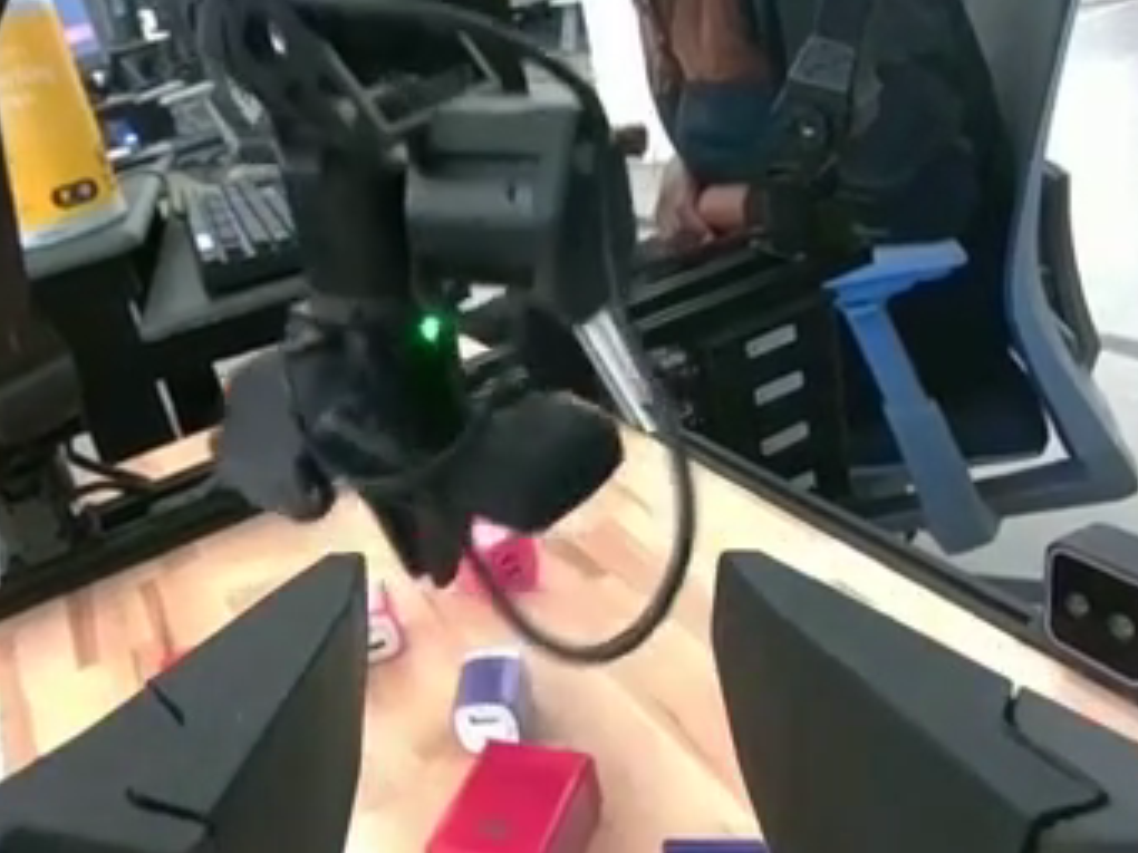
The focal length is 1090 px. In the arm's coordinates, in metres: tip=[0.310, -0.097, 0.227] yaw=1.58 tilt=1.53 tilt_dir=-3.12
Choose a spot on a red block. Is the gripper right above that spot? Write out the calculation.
Red block: pixel (510, 817)
Where the gripper would land: below the image
Error right in the image ≈ -0.044 m
Error up in the image ≈ 0.202 m
Image right, in the arm's axes = (cos(yaw), sin(yaw)) = (cos(1.58), sin(1.58)) = (-0.009, 1.000)
Image up, in the arm's axes = (-sin(yaw), cos(yaw)) = (-1.000, -0.009)
Move = error right × image right + error up × image up = -0.044 × (-0.009, 1.000) + 0.202 × (-1.000, -0.009) = (-0.202, -0.046) m
Goal = tip + move = (0.310, -0.097) + (-0.202, -0.046) = (0.108, -0.143) m
Length of the move = √((-0.202)² + (-0.046)²) = 0.207 m
Lined up (within 0.02 m)? 0.207 ≥ 0.02, so no
